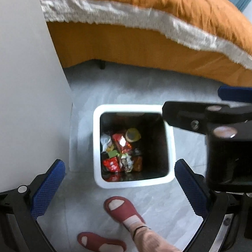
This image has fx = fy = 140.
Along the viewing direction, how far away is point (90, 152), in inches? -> 23 inches
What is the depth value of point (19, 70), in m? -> 0.15 meters
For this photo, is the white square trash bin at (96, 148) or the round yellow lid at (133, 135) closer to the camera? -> The white square trash bin
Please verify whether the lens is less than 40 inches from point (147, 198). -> Yes
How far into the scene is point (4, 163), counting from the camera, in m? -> 0.12 meters
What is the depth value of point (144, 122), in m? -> 0.46 meters
